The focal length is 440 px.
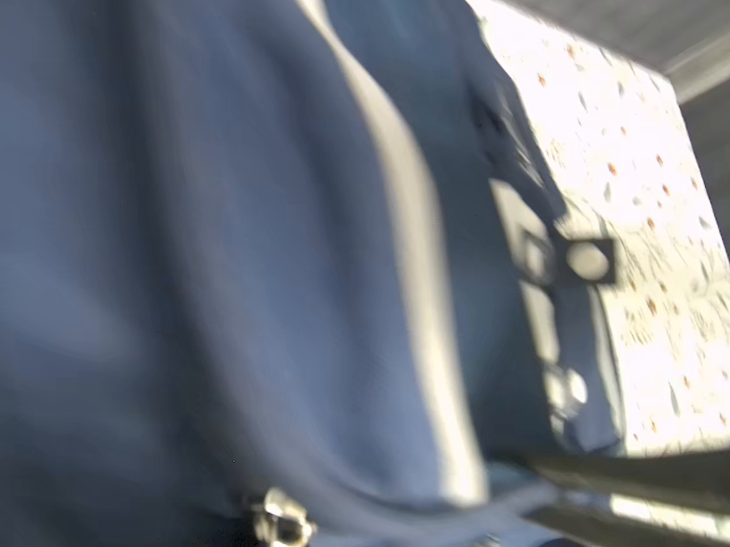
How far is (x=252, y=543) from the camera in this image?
80mm

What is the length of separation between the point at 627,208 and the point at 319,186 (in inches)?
22.73

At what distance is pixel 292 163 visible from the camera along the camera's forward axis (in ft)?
0.279

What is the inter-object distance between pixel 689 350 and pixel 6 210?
25.48 inches

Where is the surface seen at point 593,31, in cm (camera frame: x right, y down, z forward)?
(28.0, -28.9, 66.9)

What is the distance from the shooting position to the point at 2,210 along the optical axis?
0.207 feet

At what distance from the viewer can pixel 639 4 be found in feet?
2.104

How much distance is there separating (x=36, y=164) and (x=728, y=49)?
34.76 inches

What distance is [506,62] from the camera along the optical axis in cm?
52.4

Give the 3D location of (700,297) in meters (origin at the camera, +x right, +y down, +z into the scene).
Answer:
(0.378, 0.030, 0.618)

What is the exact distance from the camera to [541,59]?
0.568 m

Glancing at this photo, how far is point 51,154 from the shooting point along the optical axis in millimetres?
67

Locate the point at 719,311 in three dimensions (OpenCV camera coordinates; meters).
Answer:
(0.408, 0.046, 0.634)

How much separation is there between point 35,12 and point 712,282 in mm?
742

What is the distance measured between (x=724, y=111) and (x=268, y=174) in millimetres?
863

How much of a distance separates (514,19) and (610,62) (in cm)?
18.5

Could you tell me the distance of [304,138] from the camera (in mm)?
89

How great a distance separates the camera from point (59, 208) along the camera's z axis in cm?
6.6
